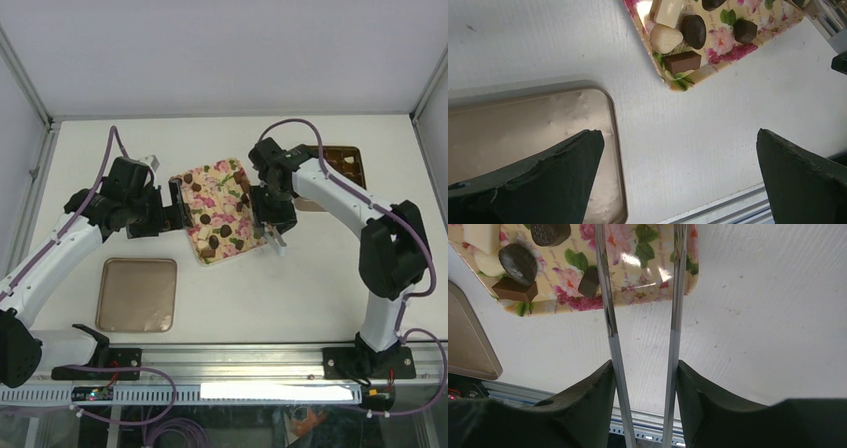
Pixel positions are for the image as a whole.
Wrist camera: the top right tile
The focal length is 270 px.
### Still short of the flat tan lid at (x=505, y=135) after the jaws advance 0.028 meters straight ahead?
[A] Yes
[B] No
A

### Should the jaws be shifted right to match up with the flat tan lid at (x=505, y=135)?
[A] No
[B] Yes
A

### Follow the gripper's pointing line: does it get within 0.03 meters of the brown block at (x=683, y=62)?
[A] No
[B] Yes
A

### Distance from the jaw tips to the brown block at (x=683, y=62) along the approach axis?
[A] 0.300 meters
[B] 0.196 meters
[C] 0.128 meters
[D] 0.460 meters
C

